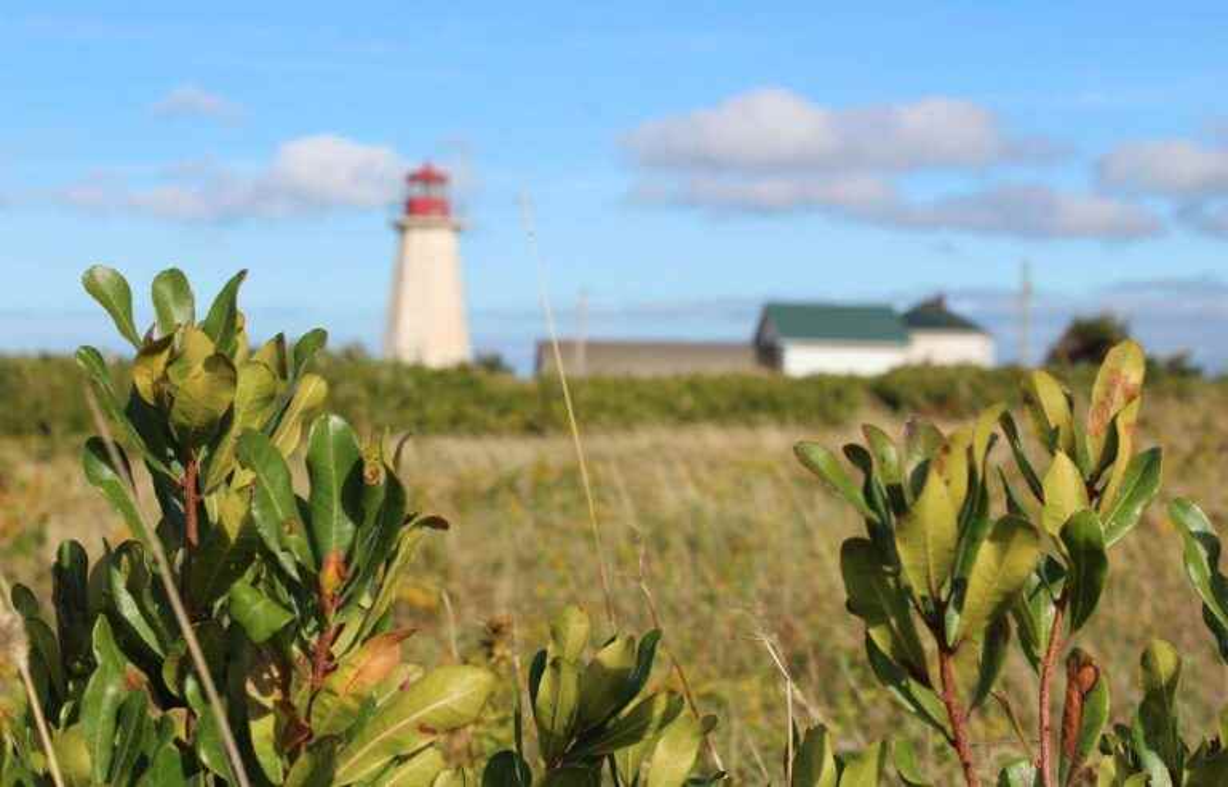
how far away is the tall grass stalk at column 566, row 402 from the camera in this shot 1.45 metres
